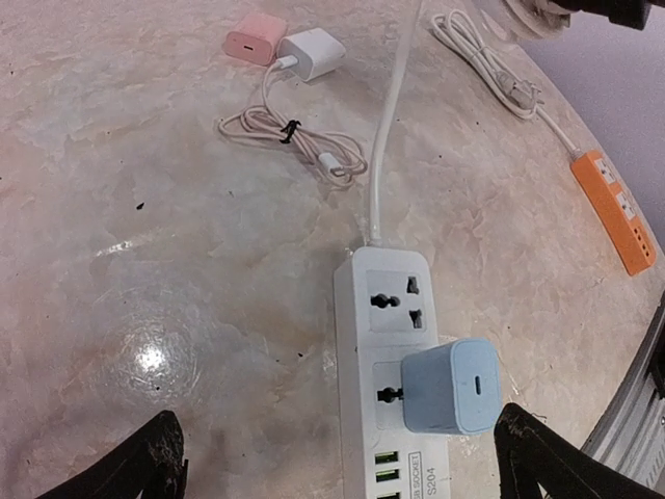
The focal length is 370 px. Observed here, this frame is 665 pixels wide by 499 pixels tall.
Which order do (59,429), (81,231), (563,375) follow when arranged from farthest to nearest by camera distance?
(563,375) → (81,231) → (59,429)

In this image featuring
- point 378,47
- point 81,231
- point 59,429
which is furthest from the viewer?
point 378,47

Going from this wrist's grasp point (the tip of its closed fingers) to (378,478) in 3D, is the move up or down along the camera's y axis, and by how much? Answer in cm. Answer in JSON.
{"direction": "down", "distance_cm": 5.4}

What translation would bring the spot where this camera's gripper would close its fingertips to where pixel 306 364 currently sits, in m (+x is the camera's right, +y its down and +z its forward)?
(-0.016, 0.012, 0.101)

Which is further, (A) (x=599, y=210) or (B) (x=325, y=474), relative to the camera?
(A) (x=599, y=210)

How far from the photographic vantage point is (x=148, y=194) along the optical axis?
0.674ft

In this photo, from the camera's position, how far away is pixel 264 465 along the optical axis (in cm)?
16.6

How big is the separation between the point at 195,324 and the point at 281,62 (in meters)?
0.212

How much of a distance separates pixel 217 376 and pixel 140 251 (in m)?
0.084

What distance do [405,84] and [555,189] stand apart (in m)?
0.195

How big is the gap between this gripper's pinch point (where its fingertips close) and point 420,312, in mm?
101

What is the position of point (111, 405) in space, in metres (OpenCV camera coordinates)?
(-0.114, 0.080, 0.153)

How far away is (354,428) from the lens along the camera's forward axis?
0.523ft

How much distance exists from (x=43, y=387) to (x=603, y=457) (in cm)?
41.9

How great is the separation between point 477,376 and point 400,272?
0.237 feet

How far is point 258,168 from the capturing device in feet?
0.780

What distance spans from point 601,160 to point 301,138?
37.7 cm

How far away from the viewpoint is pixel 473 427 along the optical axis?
0.124 metres

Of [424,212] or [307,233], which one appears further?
[424,212]

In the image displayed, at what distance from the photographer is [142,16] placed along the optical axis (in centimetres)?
27.0

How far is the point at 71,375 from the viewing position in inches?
5.94

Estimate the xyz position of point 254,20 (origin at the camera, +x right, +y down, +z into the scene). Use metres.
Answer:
(-0.068, -0.195, 0.266)

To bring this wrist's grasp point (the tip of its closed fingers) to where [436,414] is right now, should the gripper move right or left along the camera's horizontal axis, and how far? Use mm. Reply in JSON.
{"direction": "right", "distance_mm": 41}

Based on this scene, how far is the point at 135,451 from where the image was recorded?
69mm

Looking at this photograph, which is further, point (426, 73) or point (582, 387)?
point (426, 73)

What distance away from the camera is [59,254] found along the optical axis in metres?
0.173

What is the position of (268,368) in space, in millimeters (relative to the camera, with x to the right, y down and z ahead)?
(-35, 63, 188)
